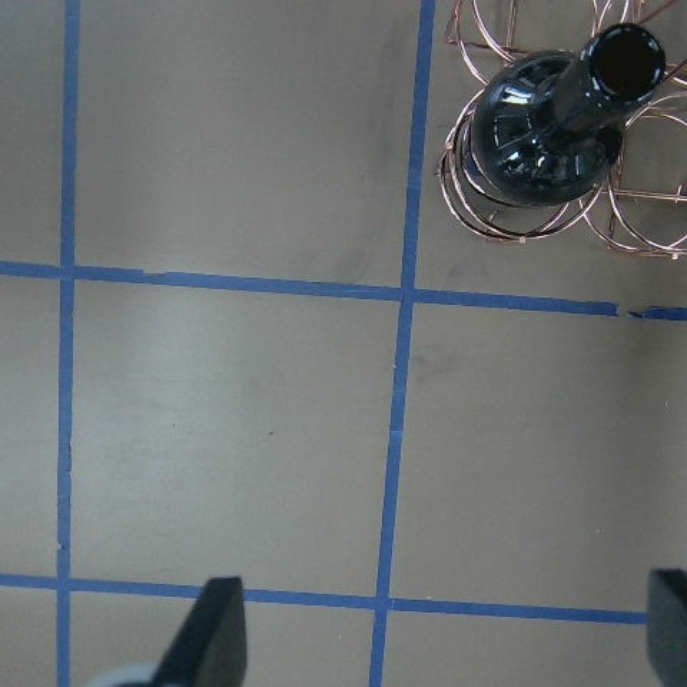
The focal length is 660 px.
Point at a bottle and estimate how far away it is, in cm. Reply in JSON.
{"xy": [550, 118], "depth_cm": 27.2}
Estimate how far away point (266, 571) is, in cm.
50.7
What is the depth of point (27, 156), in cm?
46.3
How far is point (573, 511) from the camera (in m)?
0.50
